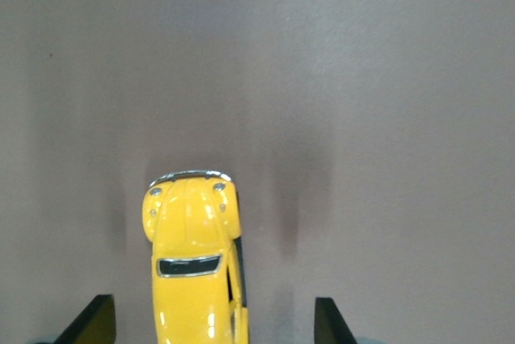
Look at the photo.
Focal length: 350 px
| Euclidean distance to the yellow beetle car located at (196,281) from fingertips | 2.1 centimeters |
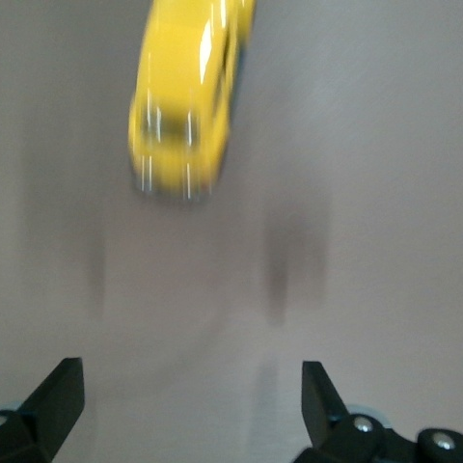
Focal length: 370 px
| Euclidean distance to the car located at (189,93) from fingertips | 11.6 centimeters |
